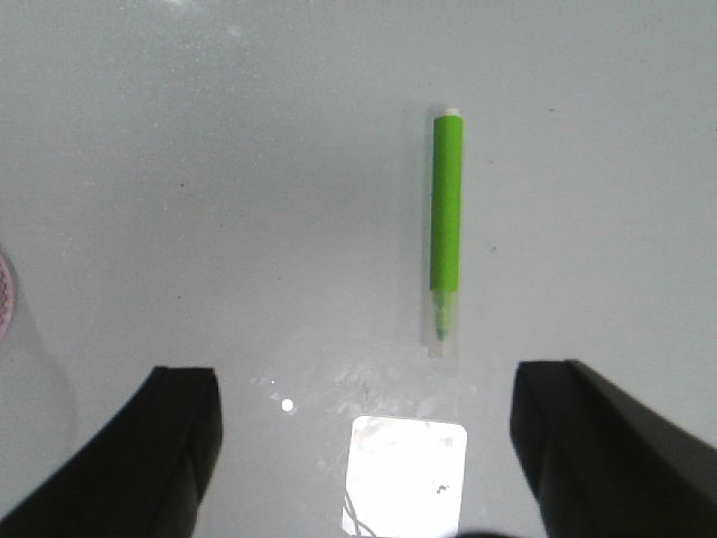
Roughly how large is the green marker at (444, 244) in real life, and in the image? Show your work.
Actual span ≈ 12.3 cm
Endpoints: (442, 341), (449, 110)
Span in pixels = √((449 − 442)² + (341 − 110)²) = 231 px
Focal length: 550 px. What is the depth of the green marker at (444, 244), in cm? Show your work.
Depth = focal length × actual span ÷ span in pixels = 550 × 12.3 ÷ 231 = 29.3 cm
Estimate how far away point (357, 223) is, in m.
0.299
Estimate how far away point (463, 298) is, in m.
0.301
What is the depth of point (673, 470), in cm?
7.3
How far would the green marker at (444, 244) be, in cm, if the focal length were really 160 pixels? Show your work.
Depth = focal length × actual span ÷ span in pixels = 160 × 12.3 ÷ 231 = 8.5 cm
